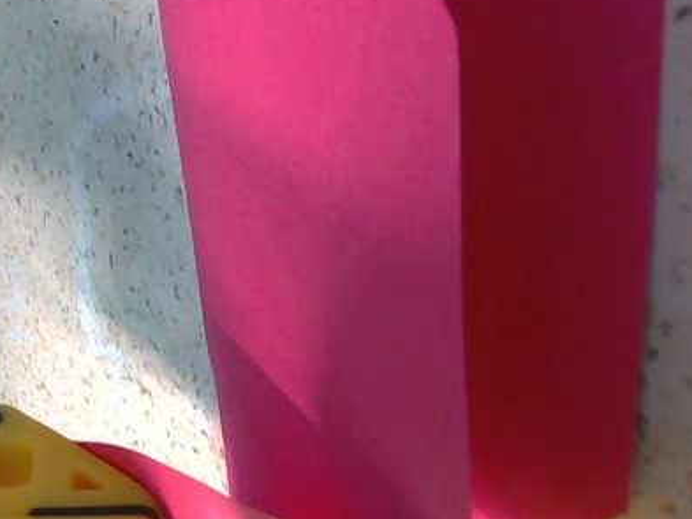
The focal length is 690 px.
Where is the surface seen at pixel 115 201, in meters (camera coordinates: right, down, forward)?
(-0.060, -0.015, 0.178)

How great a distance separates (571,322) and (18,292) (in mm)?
235

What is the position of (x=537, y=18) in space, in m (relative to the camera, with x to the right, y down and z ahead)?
(0.020, -0.025, 0.076)

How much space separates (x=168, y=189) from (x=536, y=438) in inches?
4.05

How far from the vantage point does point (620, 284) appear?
8.1 centimetres

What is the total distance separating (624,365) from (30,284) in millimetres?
221

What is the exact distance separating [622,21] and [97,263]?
0.521 feet

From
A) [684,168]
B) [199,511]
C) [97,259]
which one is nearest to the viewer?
[684,168]

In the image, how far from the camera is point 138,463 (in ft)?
0.400

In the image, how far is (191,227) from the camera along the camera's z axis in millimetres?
147

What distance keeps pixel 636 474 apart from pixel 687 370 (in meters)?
0.016

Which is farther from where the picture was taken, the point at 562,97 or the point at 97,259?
the point at 97,259

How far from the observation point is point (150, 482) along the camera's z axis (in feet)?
0.401

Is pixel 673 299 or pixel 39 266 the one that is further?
pixel 39 266

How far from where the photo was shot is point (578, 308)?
8.2 cm

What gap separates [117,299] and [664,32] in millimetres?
156

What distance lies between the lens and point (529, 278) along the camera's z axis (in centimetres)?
8.2

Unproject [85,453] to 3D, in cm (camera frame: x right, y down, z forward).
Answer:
(-5.0, 3.7, 12.7)

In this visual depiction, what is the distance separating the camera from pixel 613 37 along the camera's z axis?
7.5 cm

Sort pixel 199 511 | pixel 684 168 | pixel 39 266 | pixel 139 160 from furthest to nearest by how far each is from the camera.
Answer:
pixel 39 266 > pixel 139 160 > pixel 199 511 > pixel 684 168

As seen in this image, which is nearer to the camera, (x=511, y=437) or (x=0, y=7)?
(x=511, y=437)

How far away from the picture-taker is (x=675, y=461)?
0.082 meters

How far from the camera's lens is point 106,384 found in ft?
0.693
